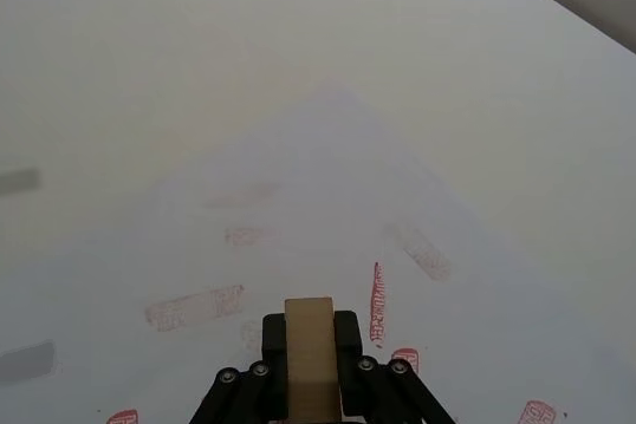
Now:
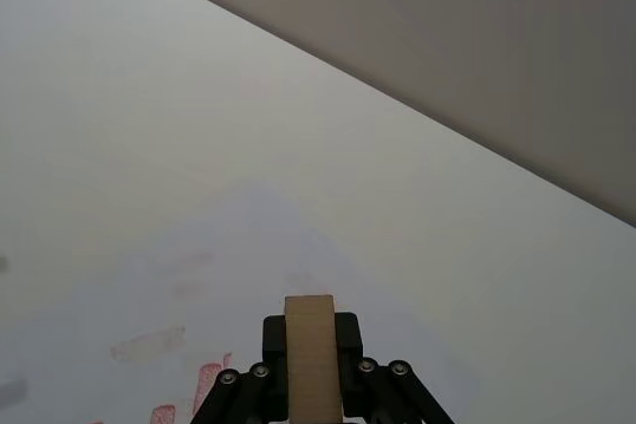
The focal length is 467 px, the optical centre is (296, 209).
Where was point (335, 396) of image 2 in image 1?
moved
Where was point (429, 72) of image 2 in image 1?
out of view
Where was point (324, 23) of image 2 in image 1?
out of view
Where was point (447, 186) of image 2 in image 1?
out of view
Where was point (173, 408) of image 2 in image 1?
hidden
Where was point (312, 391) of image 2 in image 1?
moved
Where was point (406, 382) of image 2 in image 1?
on the gripper
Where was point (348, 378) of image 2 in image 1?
on the gripper
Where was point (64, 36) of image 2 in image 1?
out of view
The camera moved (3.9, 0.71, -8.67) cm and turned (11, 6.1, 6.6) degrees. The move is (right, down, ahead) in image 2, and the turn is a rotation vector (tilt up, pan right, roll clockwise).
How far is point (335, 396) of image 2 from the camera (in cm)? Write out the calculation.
Match in image 1: it moved, so can't triangulate
Estimated depth ≈ 14.6 cm
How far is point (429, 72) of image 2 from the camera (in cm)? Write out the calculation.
Match in image 1: out of view, so can't triangulate
Estimated depth ≈ 38.6 cm
